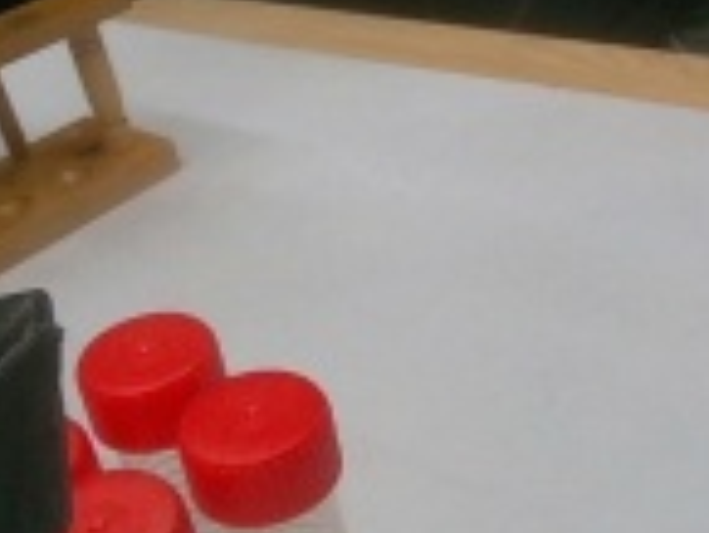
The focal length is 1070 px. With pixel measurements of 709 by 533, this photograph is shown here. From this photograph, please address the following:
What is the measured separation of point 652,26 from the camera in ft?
6.446

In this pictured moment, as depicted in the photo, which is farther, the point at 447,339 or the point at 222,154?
the point at 222,154

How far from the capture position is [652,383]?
1.050ft

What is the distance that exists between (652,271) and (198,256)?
180mm

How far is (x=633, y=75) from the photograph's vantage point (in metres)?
0.547

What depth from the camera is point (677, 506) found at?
278 mm

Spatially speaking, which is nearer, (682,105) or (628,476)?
(628,476)

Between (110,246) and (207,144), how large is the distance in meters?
0.089

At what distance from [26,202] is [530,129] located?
221mm

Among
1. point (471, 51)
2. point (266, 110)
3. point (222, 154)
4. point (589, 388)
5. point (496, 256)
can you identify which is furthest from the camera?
point (471, 51)

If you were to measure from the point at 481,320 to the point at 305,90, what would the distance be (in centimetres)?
23.3

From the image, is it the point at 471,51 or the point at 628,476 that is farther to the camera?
the point at 471,51

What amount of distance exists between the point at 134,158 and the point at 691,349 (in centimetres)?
26.9

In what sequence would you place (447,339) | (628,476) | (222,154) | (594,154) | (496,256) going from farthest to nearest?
(222,154) > (594,154) > (496,256) > (447,339) > (628,476)

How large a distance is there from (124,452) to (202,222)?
30.4 centimetres

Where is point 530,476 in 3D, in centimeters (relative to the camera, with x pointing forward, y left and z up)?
(29.8, -5.0, -6.0)

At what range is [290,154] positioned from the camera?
49.6 centimetres

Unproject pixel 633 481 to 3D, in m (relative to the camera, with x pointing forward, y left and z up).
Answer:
(0.288, -0.077, -0.060)

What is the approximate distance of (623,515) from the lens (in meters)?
0.279

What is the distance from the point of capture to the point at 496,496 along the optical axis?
295mm

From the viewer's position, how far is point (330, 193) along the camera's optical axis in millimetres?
459

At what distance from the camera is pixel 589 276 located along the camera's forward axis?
373 mm

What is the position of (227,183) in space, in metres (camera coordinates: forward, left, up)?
(0.485, 0.055, 0.037)
